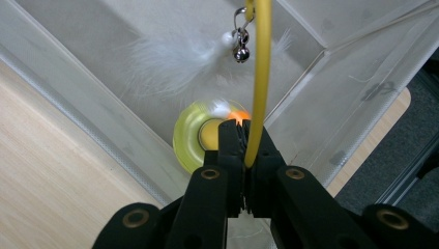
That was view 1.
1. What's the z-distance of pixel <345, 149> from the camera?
~14.6cm.
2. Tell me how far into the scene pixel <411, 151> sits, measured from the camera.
~103.0cm.
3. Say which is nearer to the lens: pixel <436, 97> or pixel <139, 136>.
Pixel <139, 136>.
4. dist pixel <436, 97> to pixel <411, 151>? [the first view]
~27.1cm.
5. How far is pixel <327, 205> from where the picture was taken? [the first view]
~5.8cm.
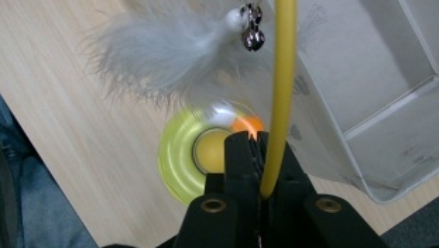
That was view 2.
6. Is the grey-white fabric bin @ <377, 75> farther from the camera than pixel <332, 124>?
Yes.
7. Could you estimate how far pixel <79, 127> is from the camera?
~41.0cm.
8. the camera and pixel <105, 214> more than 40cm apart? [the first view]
No.
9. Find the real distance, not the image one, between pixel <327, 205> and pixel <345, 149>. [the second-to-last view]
~10.3cm.
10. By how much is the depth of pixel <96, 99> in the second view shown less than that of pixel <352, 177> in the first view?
60.1cm.
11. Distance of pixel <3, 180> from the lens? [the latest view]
~40.2cm.
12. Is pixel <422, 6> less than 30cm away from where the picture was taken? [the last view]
No.
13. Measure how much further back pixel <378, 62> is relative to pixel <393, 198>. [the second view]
~20.5cm.
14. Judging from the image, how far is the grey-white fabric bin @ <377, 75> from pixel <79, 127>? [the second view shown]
~42.5cm.
